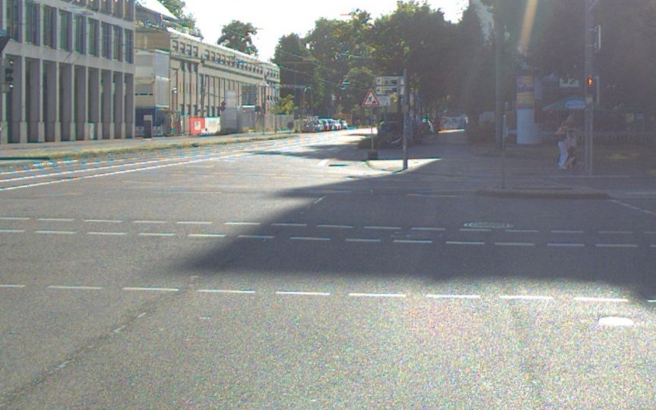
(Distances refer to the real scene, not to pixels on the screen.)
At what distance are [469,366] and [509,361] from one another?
0.30 m

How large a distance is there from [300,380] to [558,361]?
1787 mm

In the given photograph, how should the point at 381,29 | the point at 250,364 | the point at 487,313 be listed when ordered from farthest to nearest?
the point at 381,29 > the point at 487,313 > the point at 250,364

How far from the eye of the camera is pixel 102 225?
1822 centimetres

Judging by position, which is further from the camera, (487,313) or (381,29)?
(381,29)

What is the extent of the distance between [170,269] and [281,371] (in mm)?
5508

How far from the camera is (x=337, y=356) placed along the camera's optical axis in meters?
8.45

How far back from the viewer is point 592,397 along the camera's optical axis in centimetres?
708

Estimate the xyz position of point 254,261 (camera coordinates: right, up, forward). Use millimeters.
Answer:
(-813, -600, 13912)

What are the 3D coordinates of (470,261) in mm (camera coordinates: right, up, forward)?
(1643, -630, 14065)

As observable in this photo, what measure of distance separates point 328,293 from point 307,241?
4668 mm

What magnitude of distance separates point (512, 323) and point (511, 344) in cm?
86

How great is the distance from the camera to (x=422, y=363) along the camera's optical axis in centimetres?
815

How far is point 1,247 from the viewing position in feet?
50.0

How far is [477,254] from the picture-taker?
590 inches

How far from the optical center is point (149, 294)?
11.3 m

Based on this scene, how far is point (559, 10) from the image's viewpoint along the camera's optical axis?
1901 inches

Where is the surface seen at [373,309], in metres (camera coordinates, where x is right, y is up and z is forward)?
(0.40, -0.85, 10.56)

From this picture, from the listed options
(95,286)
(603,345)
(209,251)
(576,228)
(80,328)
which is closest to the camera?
(603,345)

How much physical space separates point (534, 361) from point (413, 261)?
6.10m

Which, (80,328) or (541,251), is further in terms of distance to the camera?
(541,251)

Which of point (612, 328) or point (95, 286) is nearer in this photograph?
point (612, 328)

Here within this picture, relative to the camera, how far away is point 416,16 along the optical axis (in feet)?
248
